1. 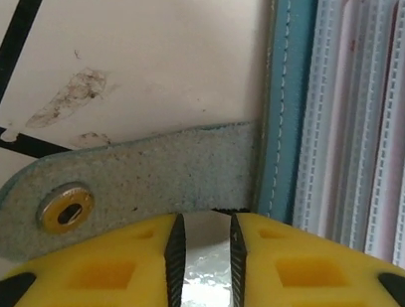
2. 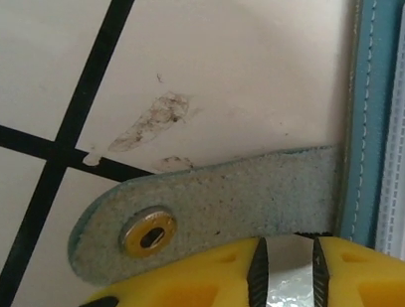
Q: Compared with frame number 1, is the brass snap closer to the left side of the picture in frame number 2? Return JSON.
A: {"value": "no"}
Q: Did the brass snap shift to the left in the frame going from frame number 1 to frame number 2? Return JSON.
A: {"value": "no"}
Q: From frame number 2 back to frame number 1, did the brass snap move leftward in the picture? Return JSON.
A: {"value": "yes"}
